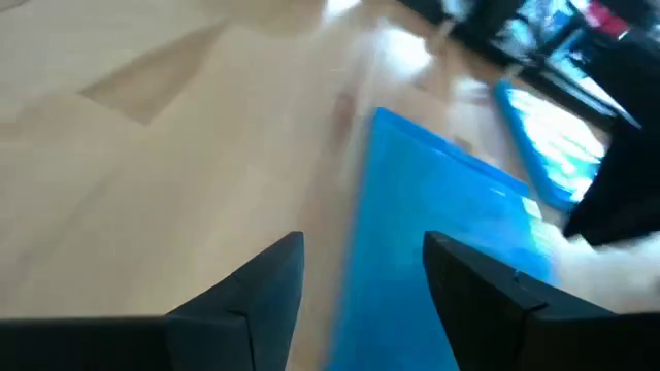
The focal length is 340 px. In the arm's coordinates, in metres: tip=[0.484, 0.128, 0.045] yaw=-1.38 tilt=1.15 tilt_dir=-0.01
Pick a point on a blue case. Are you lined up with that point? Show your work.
Blue case: pixel (397, 237)
Spot straight below the gripper: (314, 301)
Offset right in the image ≈ 0.046 m
Offset up in the image ≈ 0.044 m
Image right, in the arm's axes = (cos(yaw), sin(yaw)) = (cos(-1.38), sin(-1.38)) = (0.190, -0.982)
Image up, in the arm's axes = (-sin(yaw), cos(yaw)) = (0.982, 0.190)
Move = offset right · image right + offset up · image up = 0.046 · (0.190, -0.982) + 0.044 · (0.982, 0.190) = (0.052, -0.037) m
New position = tip + move = (0.484, 0.128) + (0.052, -0.037) = (0.536, 0.091) m
Distance to move = √(0.052² + (-0.037)²) = 0.064 m
Lined up (within 0.02 m)? 0.064 ≥ 0.02, so no
